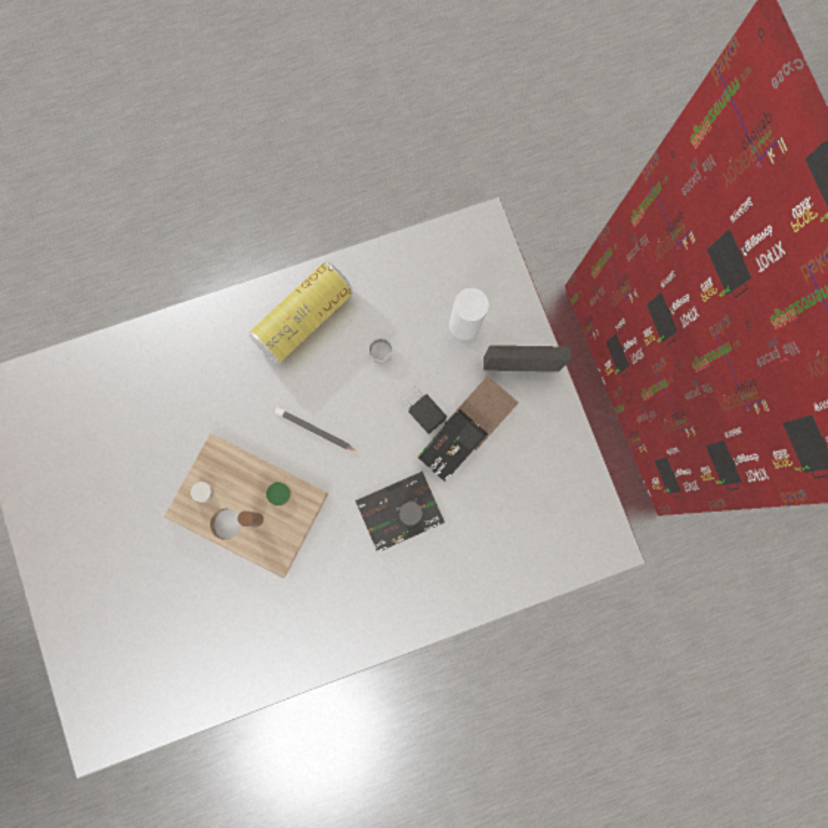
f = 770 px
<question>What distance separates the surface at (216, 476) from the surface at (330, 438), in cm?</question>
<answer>14.4</answer>
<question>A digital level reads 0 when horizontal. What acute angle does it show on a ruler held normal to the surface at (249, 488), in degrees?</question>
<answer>90</answer>
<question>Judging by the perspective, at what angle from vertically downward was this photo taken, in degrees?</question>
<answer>9</answer>
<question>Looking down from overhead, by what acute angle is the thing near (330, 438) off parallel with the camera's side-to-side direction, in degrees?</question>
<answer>27</answer>
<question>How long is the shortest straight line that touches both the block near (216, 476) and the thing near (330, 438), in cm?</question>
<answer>5.8</answer>
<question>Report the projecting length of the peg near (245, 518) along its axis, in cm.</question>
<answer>6.9</answer>
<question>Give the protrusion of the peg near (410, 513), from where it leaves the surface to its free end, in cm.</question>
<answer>5.5</answer>
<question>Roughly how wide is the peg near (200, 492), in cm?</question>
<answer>2.3</answer>
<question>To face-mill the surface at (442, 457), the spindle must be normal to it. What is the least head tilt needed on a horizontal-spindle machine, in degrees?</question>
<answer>69</answer>
